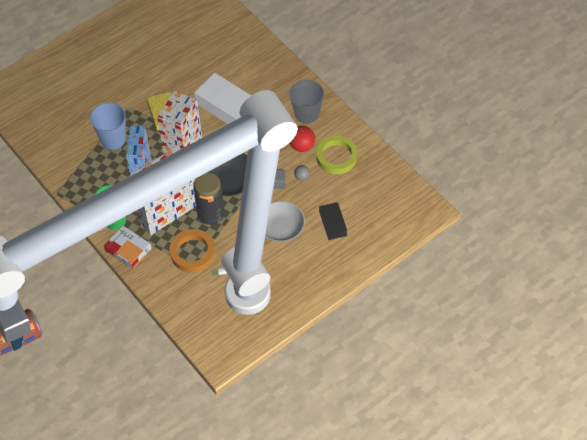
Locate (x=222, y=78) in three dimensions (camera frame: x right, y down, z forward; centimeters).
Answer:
(-18.7, -37.3, 332.3)

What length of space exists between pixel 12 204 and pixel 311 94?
4.419 feet

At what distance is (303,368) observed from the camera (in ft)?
12.641

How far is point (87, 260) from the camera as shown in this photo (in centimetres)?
406.7

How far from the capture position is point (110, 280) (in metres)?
4.028

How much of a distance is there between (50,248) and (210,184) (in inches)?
27.94

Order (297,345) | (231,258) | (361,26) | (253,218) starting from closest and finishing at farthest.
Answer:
1. (253,218)
2. (231,258)
3. (297,345)
4. (361,26)

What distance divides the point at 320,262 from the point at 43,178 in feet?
2.457

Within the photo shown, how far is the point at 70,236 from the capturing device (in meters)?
2.394

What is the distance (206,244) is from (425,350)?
3.469ft

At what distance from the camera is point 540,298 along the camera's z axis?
397.1 centimetres

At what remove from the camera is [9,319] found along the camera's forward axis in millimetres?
2469

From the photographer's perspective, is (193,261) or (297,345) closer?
(193,261)

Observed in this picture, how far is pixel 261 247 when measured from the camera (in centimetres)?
282.5

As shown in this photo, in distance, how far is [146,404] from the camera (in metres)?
3.798

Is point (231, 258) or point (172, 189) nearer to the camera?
point (172, 189)

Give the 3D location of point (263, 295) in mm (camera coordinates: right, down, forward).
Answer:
(-71, 179, 2994)
